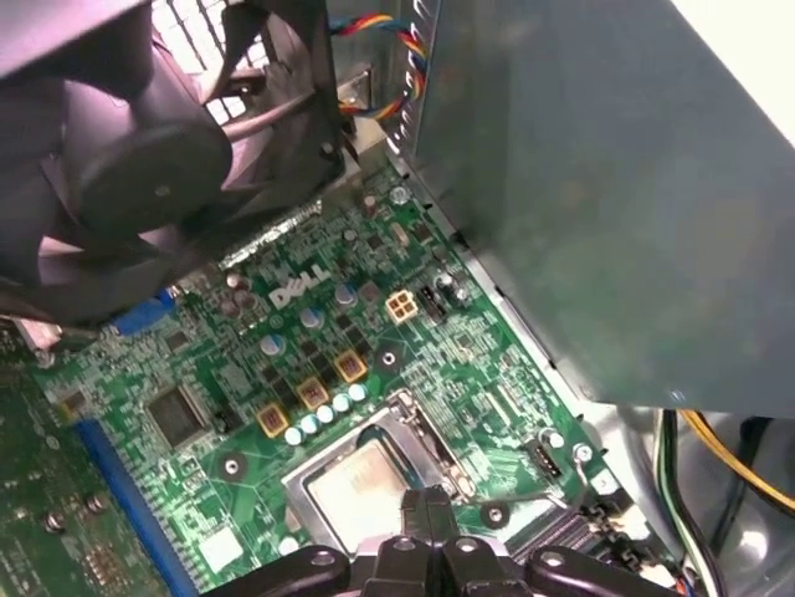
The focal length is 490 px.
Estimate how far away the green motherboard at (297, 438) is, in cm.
19.7
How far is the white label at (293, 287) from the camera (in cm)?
20.3
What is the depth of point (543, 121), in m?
0.121
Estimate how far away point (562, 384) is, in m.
0.216
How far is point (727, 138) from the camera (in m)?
0.080
